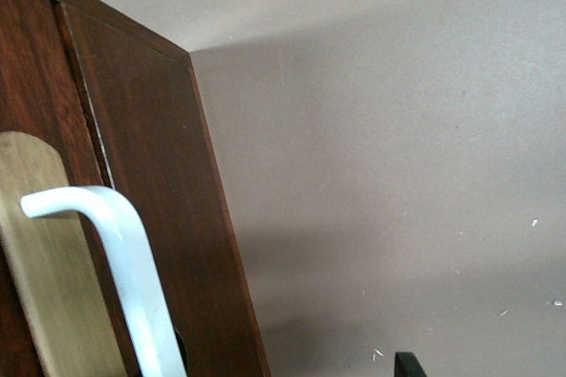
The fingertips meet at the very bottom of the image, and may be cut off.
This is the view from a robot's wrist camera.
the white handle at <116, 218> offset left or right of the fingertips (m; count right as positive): -0.05
